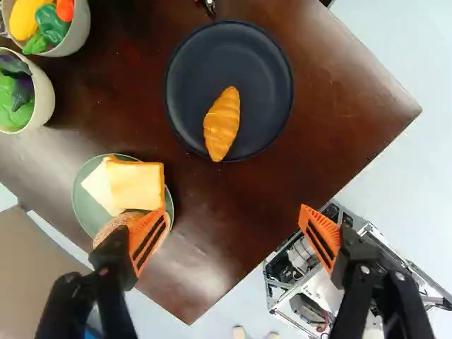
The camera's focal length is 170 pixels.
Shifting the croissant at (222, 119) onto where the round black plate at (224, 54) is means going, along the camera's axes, 5 millimeters right, 130 millimeters up and 12 millimeters forward.
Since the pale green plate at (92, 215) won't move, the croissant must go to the left in the image to meet it.
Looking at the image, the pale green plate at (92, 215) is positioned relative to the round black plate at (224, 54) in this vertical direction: down.
